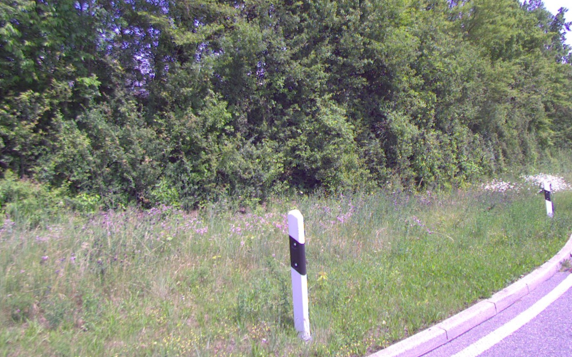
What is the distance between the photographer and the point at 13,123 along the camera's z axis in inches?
380

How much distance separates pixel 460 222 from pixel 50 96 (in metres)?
10.2

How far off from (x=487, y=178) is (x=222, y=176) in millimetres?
16186

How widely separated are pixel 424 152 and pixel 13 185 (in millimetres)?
14597

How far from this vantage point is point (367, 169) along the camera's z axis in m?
16.2

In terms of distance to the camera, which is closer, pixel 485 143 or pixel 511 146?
pixel 485 143

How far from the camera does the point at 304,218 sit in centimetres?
735

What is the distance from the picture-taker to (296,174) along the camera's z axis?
14601 mm

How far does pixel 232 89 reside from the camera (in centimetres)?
1233

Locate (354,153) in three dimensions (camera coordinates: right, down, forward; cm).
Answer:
(232, -83, 1432)

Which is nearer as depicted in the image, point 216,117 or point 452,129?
point 216,117

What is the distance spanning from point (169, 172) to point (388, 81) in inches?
373

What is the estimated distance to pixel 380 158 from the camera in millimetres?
16114

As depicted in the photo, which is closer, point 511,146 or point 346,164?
point 346,164

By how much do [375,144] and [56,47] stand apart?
35.4ft

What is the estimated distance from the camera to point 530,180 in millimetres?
24625

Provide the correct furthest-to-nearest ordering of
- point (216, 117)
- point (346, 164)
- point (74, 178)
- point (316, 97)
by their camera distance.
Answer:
1. point (346, 164)
2. point (316, 97)
3. point (216, 117)
4. point (74, 178)

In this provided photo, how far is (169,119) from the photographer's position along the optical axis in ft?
36.1

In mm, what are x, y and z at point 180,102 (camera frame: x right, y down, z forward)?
(-3102, -2142, 12255)

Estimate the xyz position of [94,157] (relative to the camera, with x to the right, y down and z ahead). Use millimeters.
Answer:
(-4653, -499, 10246)

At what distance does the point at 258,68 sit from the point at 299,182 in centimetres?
387

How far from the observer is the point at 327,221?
25.0 ft

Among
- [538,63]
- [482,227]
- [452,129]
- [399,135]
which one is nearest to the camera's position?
[482,227]
